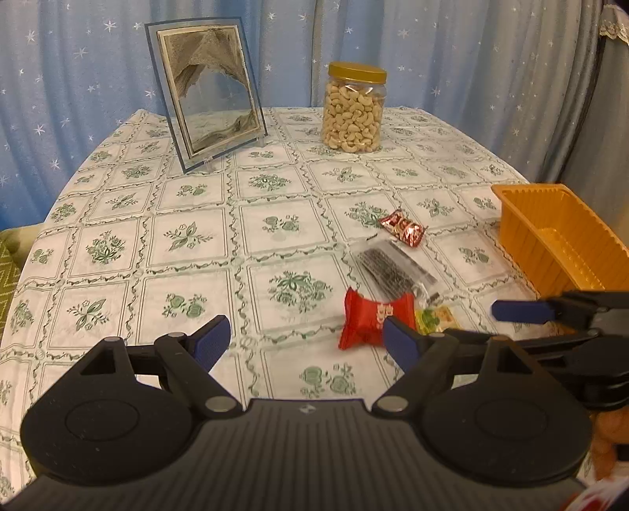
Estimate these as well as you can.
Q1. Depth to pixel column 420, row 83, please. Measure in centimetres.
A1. 68.1 centimeters

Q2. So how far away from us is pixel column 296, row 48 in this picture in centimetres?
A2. 55.2 centimeters

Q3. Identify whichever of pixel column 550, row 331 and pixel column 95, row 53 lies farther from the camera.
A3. pixel column 95, row 53

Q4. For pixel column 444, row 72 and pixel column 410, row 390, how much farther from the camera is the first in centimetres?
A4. 66.7 centimeters

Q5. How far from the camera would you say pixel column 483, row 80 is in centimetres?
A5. 72.0 centimeters

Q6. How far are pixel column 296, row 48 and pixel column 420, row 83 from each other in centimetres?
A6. 36.4 centimeters

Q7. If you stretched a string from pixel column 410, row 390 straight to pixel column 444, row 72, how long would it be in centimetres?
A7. 98.0 centimeters

